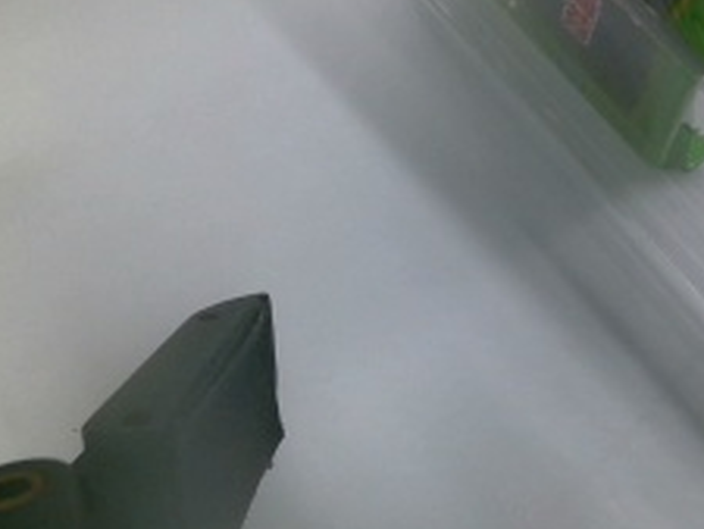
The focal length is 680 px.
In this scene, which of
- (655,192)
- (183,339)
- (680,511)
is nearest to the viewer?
(183,339)

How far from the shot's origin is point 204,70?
0.228 metres

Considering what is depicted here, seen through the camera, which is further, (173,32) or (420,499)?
(173,32)

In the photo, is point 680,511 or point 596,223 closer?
point 680,511

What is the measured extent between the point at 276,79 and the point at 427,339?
0.097m

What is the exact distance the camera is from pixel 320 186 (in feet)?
0.686

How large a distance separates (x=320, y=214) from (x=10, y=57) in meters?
0.119

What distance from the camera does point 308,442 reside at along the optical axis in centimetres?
18.6

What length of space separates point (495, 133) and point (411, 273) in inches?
2.02

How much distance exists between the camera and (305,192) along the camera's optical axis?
0.209 meters

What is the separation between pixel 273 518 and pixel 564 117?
0.469ft

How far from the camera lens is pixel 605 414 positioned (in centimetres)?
17.5

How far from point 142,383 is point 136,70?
17.8 centimetres

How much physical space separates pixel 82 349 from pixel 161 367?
13.6cm

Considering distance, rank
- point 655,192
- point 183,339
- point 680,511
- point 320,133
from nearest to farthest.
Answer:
1. point 183,339
2. point 680,511
3. point 655,192
4. point 320,133

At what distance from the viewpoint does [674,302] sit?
182 millimetres

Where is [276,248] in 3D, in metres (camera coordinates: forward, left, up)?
(0.205, 0.021, 0.004)

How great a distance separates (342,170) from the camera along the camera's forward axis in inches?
8.26

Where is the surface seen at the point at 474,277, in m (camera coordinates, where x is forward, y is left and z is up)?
(0.193, -0.035, -0.004)

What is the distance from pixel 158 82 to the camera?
0.229m

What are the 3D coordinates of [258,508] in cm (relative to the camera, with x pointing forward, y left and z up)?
(18.3, 2.4, -6.5)

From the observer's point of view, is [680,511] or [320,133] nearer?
[680,511]

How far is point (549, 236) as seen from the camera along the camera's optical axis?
19.3cm
